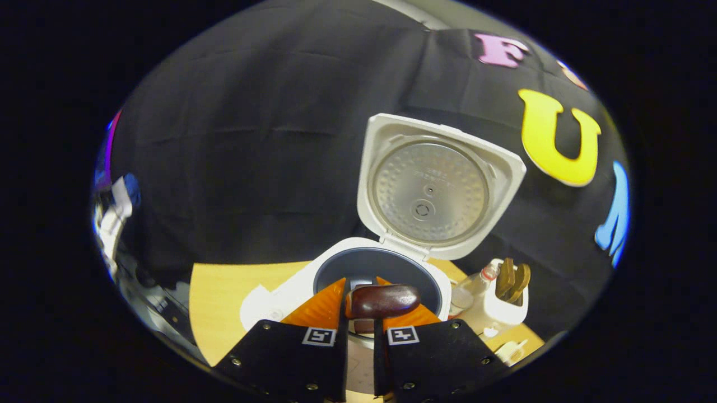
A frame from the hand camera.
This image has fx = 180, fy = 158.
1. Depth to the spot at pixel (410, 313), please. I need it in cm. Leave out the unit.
8.6
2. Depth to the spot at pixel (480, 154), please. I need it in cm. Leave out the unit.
19.0
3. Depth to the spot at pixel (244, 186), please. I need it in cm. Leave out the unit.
70.4
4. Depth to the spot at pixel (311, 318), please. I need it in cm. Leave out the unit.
8.2
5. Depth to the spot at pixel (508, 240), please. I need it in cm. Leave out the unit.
39.6
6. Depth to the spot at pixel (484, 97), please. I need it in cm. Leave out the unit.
50.1
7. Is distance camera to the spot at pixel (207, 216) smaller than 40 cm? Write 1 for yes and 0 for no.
0
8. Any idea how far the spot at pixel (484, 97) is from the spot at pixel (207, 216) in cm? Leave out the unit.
146.0
